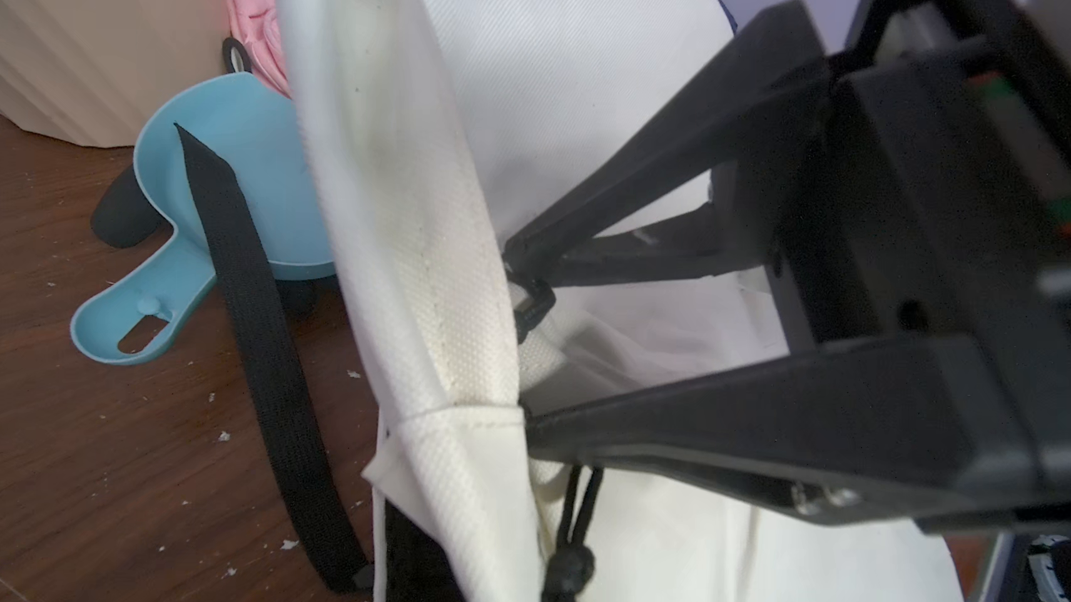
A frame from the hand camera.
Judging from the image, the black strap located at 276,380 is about 0.260 meters long.
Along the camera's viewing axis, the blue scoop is 0.271 meters out.
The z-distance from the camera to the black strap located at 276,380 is 0.221 meters.
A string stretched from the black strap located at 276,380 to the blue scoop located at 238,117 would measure 0.170 meters.
